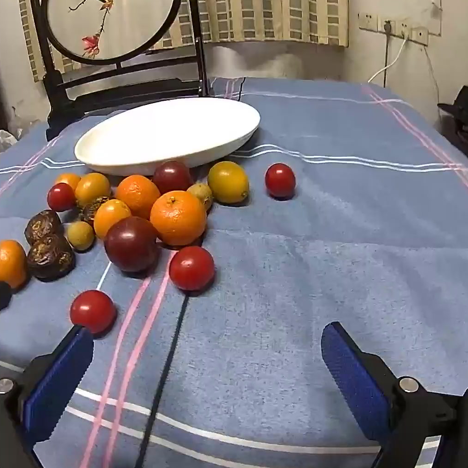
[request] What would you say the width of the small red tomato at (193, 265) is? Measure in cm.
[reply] 3.0 cm.
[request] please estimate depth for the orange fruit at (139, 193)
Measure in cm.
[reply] 23.6 cm.
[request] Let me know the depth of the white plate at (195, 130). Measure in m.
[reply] 0.400 m.
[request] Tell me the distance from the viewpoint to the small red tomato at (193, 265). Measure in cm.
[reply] 18.2 cm.
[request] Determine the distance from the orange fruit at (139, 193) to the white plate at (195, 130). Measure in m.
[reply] 0.211 m.
